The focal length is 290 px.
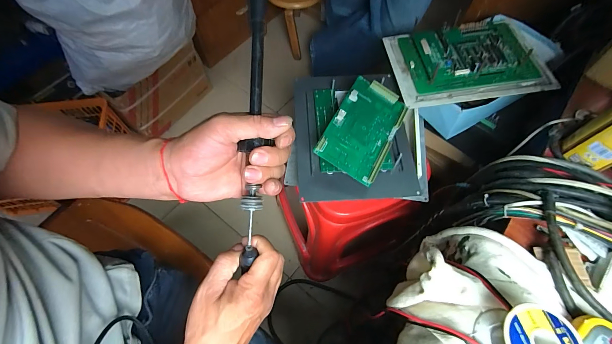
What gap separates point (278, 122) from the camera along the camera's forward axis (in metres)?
0.267

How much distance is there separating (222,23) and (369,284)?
46.24 inches

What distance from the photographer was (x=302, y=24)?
1.559 metres

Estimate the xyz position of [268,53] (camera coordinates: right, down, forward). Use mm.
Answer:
(-197, -624, 1516)

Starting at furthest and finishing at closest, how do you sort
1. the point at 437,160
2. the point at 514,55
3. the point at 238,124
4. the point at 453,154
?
the point at 437,160 → the point at 453,154 → the point at 514,55 → the point at 238,124

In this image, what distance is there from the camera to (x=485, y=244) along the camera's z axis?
1.210 ft

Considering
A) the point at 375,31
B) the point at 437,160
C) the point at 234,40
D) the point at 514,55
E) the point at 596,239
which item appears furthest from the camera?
the point at 234,40

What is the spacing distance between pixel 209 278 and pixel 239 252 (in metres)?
0.039

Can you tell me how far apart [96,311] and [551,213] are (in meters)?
0.547

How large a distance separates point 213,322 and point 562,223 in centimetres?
43.0

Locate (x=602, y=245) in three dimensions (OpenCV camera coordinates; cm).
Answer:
(36.2, 9.0, 35.1)

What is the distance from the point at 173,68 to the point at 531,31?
1.075 metres

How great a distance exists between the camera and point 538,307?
269 mm

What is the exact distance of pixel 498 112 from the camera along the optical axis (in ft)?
2.211

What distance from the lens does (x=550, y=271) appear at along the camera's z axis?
1.088ft

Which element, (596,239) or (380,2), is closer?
(596,239)

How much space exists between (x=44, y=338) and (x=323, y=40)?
1.185 meters

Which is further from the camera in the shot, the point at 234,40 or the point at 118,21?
the point at 234,40

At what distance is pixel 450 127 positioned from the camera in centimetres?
60.3

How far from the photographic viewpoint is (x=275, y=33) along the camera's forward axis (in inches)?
59.03

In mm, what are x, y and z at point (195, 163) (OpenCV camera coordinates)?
(-101, -8, 262)

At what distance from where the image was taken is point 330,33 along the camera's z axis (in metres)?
1.140

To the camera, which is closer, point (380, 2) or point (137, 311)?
point (137, 311)
